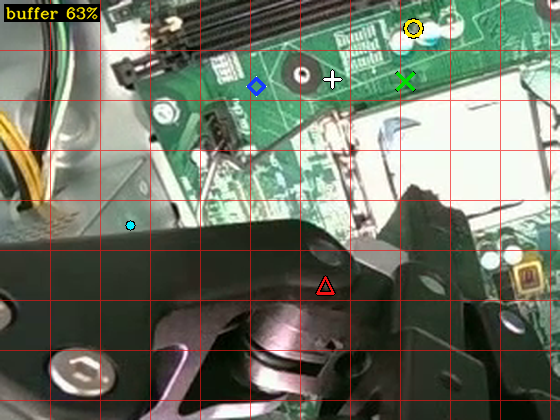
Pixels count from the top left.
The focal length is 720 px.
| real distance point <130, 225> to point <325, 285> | 124 mm |
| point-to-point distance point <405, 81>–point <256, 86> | 45 mm |
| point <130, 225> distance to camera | 221 mm |
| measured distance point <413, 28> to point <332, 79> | 28 mm |
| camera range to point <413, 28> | 210 mm |
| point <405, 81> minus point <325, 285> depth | 108 mm |
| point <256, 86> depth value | 225 mm |
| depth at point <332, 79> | 220 mm |
